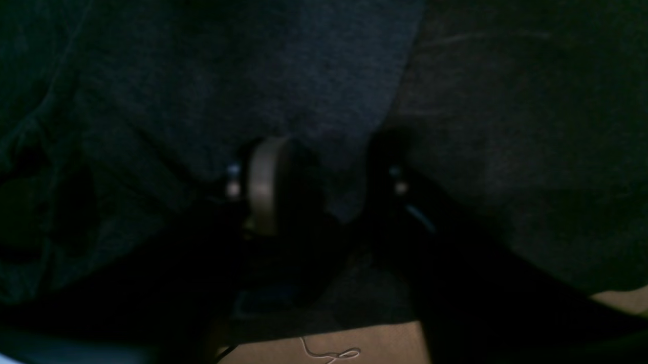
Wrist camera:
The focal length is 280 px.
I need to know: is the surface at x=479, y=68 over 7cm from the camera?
yes
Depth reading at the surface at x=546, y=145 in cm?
I'd estimate 11.5cm.
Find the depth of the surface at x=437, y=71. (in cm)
It's about 11.0cm away.
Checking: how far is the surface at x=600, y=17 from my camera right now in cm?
Approximately 10.1cm.
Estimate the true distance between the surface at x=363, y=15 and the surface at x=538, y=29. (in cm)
The distance is about 6.6cm.
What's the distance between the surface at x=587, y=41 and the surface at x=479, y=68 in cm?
About 4.0cm apart.
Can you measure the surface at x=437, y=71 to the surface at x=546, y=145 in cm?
It's about 5.6cm.
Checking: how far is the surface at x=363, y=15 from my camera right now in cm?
The camera is 10.5cm from the surface at x=363, y=15.
